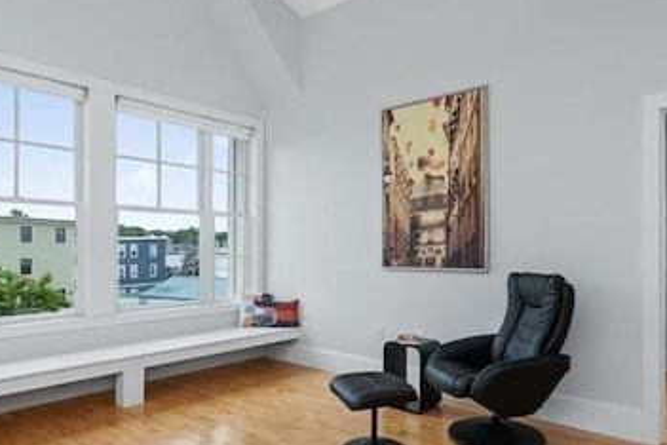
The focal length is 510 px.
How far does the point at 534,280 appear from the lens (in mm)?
3363

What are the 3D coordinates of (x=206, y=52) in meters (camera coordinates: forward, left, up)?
(5.35, 1.27, 1.72)

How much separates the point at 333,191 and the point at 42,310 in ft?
8.98

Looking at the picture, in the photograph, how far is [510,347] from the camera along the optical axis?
3.37 meters

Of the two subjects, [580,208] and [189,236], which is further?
[189,236]

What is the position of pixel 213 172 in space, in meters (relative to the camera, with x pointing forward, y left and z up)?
(5.57, 1.26, 0.53)

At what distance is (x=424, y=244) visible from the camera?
432cm

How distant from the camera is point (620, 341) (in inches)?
127

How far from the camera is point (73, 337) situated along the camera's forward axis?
4.34m

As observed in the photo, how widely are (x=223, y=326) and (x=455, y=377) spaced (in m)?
3.04

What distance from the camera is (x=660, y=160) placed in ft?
10.2

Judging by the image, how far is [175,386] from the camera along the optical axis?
4687 mm

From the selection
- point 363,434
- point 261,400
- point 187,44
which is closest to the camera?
point 363,434

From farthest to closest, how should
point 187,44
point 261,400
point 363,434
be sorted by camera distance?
point 187,44, point 261,400, point 363,434

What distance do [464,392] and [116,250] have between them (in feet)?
10.8

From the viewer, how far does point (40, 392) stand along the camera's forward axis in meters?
4.23

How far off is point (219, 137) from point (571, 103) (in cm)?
361

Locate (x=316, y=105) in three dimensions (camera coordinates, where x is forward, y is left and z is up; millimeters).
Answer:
(5347, 155, 1202)

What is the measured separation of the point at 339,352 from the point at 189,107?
2.85 meters

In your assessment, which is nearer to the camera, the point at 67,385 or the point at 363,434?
the point at 363,434

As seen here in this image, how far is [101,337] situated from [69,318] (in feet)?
1.01

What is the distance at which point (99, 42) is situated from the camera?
15.1 feet
